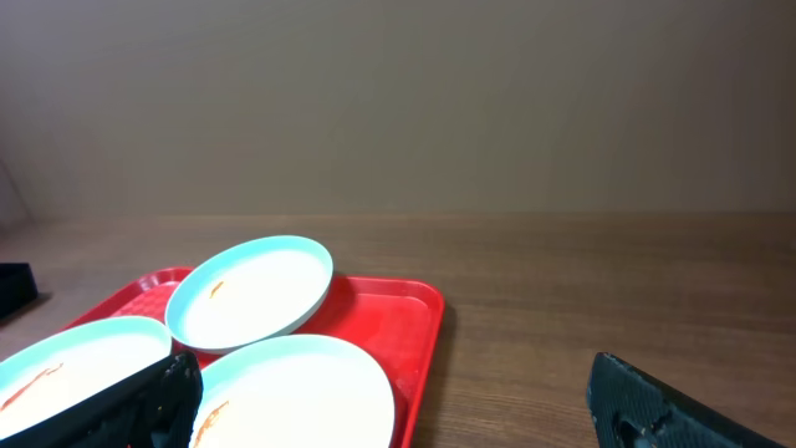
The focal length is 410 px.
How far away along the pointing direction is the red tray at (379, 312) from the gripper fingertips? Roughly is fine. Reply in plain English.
The forward offset of the red tray at (379, 312) from the gripper's fingertips along the gripper's axis is 26 cm.
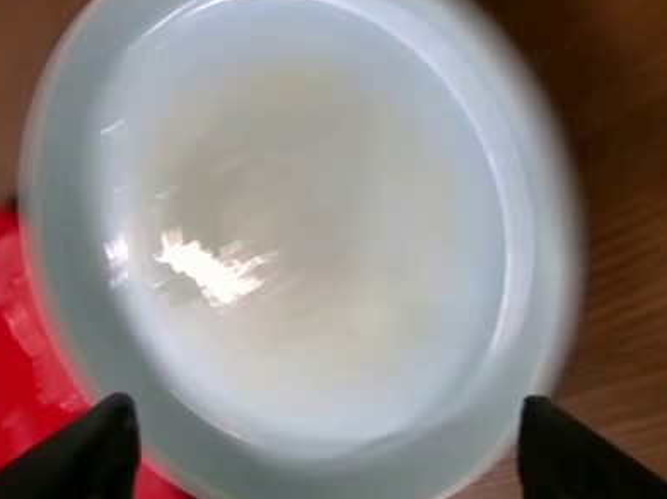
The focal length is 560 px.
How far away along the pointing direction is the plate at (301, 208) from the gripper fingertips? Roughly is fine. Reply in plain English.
The forward offset of the plate at (301, 208) from the gripper's fingertips along the gripper's axis is 9 cm.
